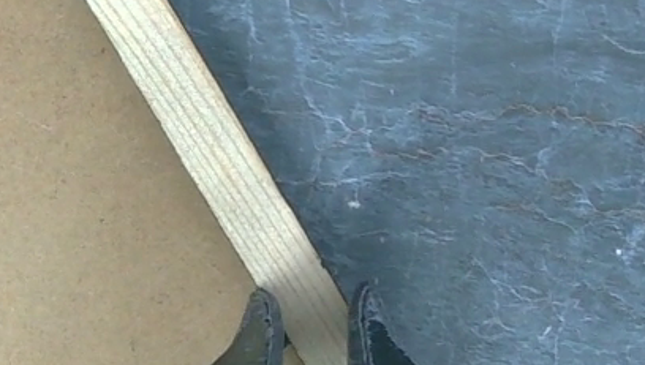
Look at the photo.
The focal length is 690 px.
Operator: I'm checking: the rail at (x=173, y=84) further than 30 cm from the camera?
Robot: No
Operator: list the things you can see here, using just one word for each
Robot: strip, gripper, board, slab
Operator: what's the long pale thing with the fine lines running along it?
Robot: a strip of wood
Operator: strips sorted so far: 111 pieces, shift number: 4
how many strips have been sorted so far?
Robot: 111 pieces have been sorted so far.
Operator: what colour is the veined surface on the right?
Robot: dark blue-grey
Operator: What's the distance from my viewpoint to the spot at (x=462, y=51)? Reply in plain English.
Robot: The spot at (x=462, y=51) sits about 17.0 cm away.
